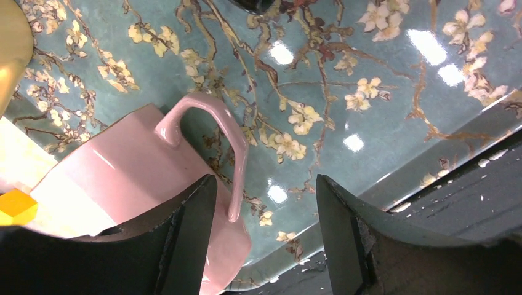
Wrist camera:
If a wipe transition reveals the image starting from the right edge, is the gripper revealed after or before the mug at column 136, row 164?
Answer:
before
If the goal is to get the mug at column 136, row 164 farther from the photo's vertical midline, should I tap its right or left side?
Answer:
right
